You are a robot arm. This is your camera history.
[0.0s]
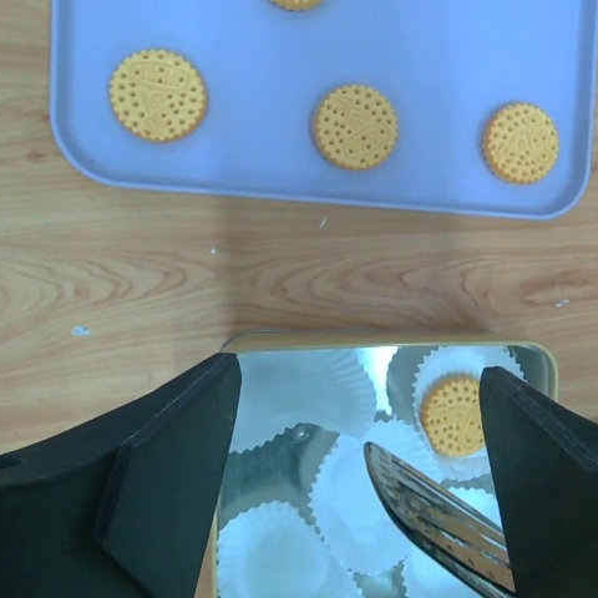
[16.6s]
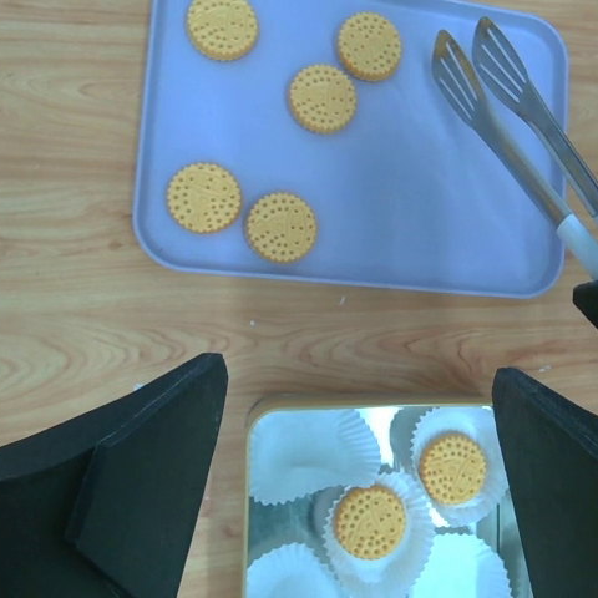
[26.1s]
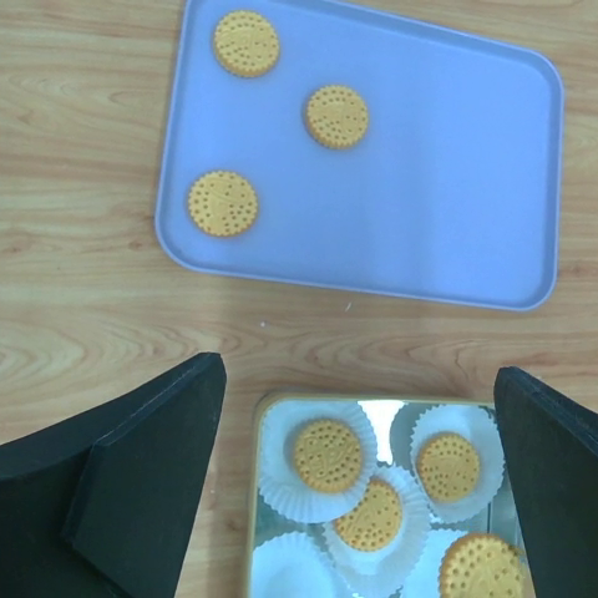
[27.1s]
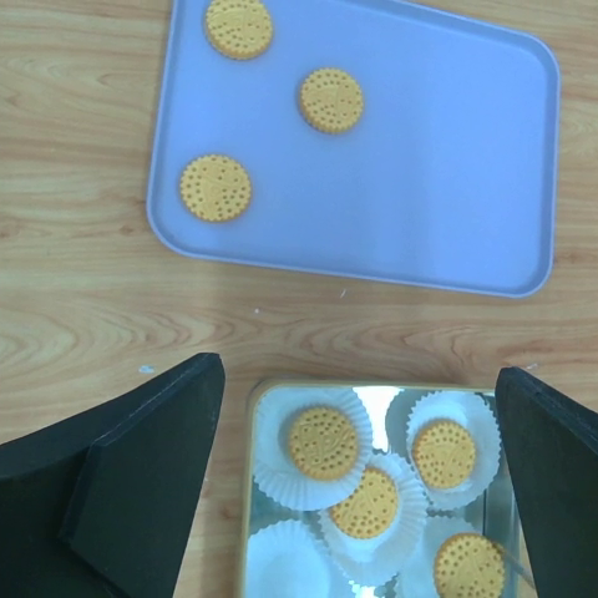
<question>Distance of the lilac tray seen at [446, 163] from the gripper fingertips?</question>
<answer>12.3 inches.</answer>
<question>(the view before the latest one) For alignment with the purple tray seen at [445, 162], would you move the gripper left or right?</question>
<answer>Right.</answer>
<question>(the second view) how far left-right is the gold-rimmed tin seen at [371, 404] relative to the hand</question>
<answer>0.3 inches to the right.</answer>
